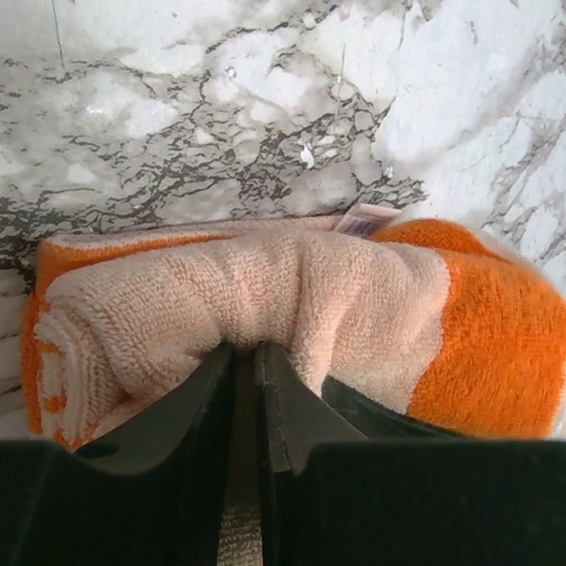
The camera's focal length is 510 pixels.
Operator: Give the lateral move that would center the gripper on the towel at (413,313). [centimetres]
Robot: right: 5.1
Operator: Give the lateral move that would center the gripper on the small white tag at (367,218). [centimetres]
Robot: right: 5.2
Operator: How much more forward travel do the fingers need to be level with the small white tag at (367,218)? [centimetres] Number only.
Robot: 8.9
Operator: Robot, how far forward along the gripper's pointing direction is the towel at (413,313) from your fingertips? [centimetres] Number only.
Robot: 1.2
